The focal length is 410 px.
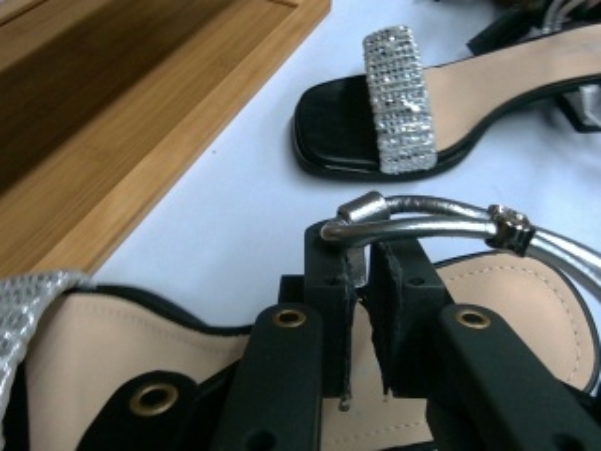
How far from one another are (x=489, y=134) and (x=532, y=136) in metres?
0.030

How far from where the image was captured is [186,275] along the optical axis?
0.202 meters

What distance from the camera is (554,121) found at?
27.1 cm

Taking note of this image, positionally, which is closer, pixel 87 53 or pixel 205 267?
pixel 205 267

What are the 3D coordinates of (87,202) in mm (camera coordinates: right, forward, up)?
(-114, 221, 13)

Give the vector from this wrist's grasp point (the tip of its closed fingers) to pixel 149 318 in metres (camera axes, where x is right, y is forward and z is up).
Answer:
(-0.069, 0.035, -0.027)

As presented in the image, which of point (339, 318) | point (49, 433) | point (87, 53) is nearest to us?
point (339, 318)

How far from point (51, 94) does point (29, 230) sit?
0.356 ft

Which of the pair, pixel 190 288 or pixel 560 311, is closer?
pixel 560 311

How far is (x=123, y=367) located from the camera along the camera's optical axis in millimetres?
134

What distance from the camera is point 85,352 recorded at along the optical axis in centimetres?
13.4

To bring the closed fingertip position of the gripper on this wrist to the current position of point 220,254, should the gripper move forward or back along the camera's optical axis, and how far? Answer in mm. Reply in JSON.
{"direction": "forward", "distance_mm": 97}

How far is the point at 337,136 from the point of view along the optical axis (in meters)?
0.233

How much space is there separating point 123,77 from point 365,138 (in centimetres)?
17.3

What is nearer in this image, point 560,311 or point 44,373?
point 44,373

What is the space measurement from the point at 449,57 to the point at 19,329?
12.55 inches

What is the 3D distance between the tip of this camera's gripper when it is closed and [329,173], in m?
0.125

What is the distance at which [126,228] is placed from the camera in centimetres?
21.3

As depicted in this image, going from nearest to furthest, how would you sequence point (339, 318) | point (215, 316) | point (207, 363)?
point (339, 318), point (207, 363), point (215, 316)

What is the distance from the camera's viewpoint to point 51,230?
0.693ft

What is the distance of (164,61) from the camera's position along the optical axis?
0.293m

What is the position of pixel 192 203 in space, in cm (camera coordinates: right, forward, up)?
(-5.9, 22.7, 1.2)

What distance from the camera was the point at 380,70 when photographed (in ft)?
0.749

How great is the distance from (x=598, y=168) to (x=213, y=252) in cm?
24.1

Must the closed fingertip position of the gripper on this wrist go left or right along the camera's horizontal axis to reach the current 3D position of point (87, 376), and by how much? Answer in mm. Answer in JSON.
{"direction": "left", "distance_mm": 82}

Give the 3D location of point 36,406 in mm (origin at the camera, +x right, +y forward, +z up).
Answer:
(-75, 118, -52)

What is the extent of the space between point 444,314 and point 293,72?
0.258 metres
